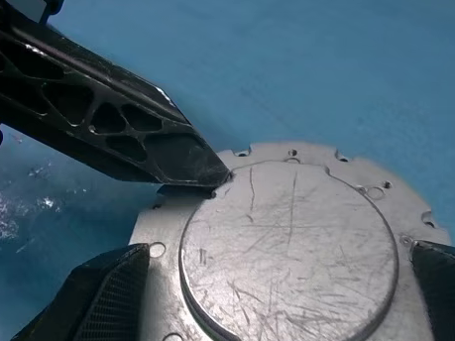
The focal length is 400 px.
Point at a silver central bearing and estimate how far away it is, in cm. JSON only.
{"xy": [285, 338], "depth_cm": 8.5}
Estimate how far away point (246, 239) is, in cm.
10.3
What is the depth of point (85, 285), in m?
0.07
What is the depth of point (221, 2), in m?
0.29
